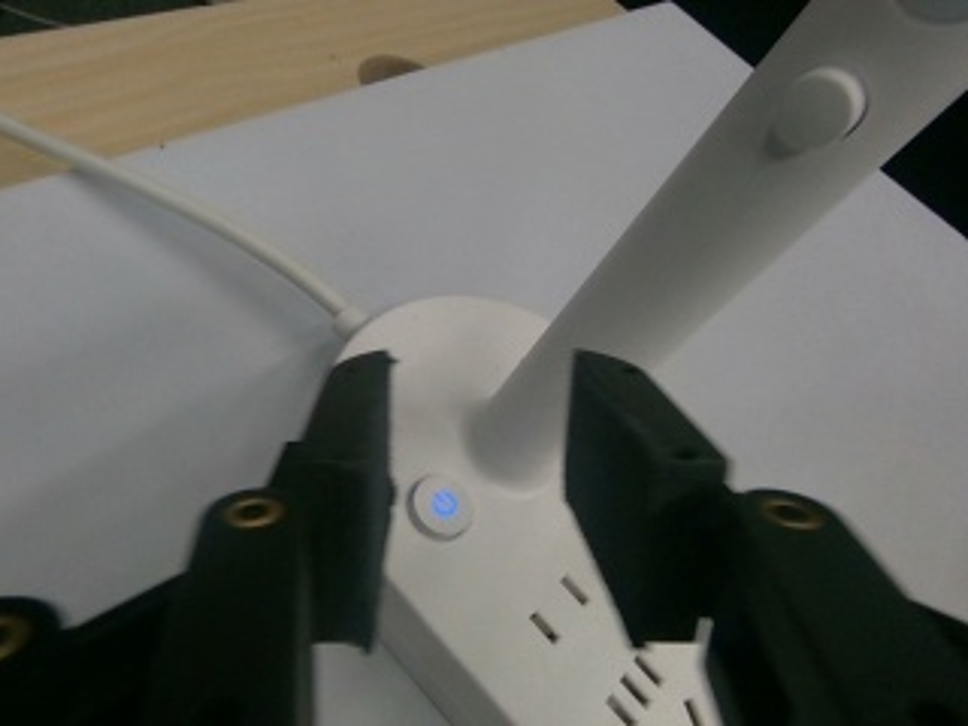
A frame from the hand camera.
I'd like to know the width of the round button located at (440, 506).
It measures about 1.6 centimetres.

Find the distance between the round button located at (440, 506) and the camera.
15.8 centimetres from the camera.

